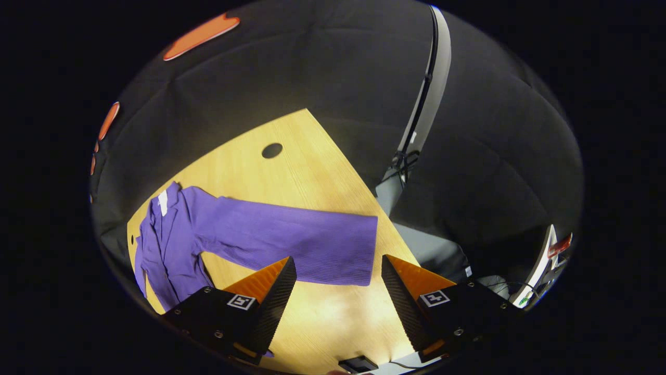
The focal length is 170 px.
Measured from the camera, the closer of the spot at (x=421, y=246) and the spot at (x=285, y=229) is the spot at (x=285, y=229).
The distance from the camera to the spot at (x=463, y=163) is 50.9 cm.
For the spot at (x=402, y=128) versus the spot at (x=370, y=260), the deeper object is the spot at (x=402, y=128).
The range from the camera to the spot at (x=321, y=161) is 35.8 cm.
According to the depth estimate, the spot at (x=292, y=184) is 33.2 cm from the camera.
